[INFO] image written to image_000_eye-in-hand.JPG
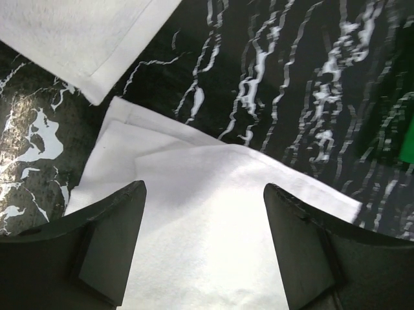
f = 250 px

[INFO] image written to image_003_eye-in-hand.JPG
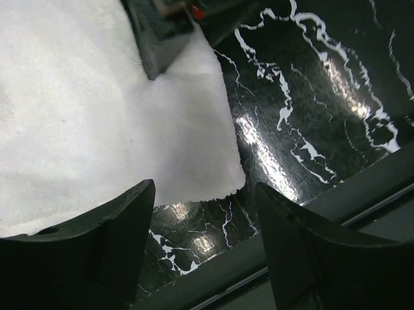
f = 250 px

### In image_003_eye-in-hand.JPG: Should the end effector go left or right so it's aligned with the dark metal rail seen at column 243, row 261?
right

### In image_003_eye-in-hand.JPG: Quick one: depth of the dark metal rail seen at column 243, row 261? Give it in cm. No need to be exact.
24 cm

